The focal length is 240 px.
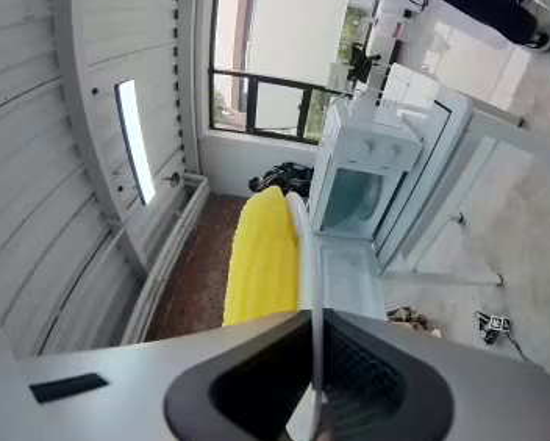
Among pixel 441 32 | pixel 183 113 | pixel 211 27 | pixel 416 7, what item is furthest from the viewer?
pixel 183 113

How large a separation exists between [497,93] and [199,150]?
4012 mm

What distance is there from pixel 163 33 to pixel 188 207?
237.7 cm

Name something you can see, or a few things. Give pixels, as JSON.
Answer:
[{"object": "corn", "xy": [258, 257]}]

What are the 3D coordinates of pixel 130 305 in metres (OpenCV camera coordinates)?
(-1.876, 1.099, 2.854)

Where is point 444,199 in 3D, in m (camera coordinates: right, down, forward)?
(0.585, -0.065, 0.684)

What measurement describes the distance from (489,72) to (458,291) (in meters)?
1.506

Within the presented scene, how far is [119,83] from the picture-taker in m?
1.558

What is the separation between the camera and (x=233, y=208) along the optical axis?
4219 mm

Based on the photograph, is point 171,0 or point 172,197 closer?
point 171,0

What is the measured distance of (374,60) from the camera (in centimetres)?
224.2

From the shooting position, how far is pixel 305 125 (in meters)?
3.704

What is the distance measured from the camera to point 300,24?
260.2 cm

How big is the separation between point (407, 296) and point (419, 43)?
2675mm

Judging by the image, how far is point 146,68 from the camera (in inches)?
89.42

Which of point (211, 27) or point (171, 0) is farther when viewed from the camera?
point (211, 27)

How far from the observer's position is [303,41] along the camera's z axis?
2762 mm

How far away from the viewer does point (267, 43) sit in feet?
9.376
